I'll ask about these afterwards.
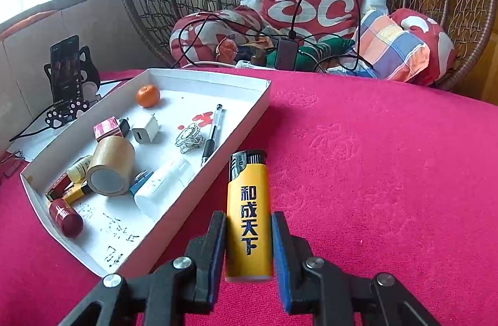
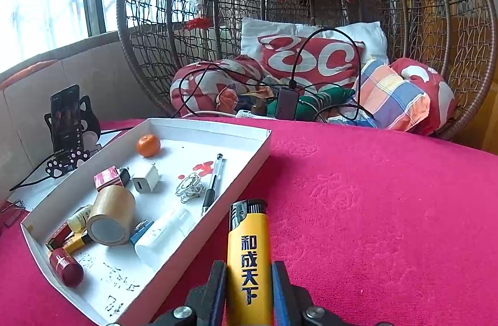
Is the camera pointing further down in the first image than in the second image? Yes.
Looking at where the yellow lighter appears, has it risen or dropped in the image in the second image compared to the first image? Dropped.
